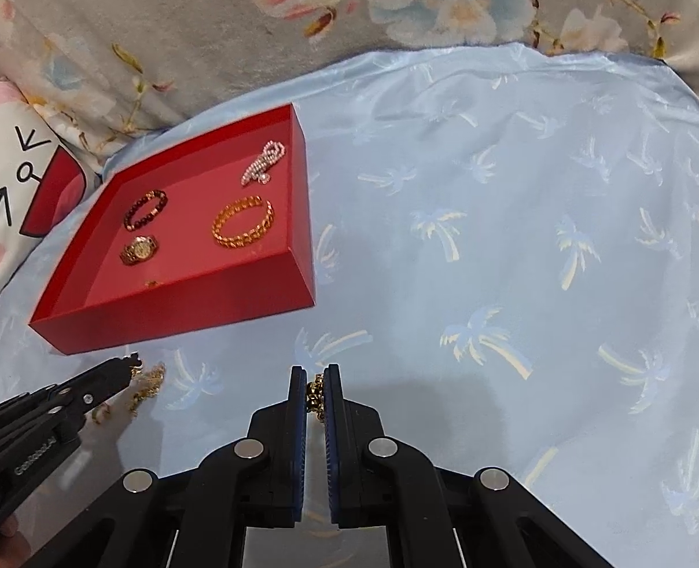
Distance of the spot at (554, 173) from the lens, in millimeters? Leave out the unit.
248
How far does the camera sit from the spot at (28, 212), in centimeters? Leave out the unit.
40
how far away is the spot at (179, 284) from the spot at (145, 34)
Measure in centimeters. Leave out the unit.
43
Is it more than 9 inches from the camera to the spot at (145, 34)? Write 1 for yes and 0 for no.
1
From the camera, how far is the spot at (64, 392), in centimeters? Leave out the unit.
13
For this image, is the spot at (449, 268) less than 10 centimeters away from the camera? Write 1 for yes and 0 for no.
0
